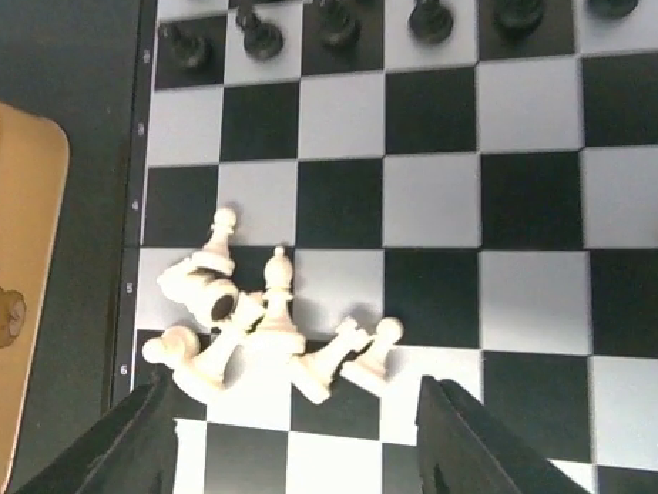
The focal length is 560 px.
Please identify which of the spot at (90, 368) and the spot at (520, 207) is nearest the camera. spot at (520, 207)
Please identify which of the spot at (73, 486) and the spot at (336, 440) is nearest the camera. spot at (73, 486)
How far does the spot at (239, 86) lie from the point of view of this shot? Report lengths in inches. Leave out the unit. 8.4
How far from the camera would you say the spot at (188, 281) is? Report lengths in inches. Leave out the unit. 7.8
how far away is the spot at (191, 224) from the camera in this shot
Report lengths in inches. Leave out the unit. 8.3
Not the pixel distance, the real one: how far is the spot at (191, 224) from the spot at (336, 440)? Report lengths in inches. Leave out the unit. 3.7
